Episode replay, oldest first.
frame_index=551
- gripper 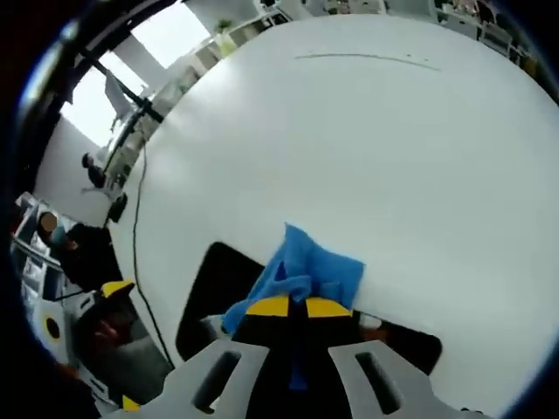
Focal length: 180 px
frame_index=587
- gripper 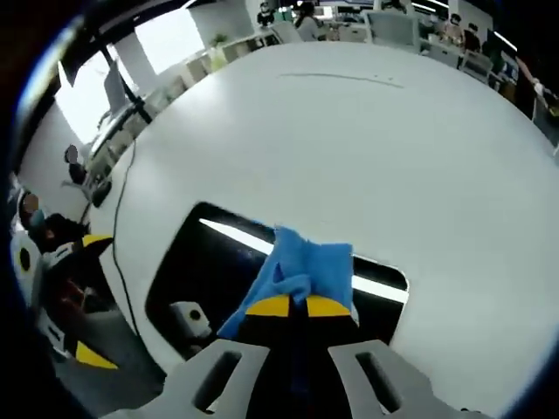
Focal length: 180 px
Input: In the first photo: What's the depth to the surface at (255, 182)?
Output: around 19.3 centimetres
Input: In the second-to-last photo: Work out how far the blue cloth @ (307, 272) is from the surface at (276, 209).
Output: around 7.4 centimetres
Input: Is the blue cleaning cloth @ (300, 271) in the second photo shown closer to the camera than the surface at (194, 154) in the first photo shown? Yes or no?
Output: yes
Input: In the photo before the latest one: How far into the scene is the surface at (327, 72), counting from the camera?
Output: around 23.2 centimetres
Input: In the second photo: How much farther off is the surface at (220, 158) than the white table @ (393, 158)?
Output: around 5.7 centimetres
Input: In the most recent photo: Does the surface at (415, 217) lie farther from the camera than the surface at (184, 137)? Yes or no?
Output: no
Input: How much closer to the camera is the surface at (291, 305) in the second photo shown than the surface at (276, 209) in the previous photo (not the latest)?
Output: 7.7 centimetres
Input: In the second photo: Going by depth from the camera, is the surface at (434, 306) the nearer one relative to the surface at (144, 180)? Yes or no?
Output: yes
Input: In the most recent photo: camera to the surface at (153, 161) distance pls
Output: around 30.0 centimetres
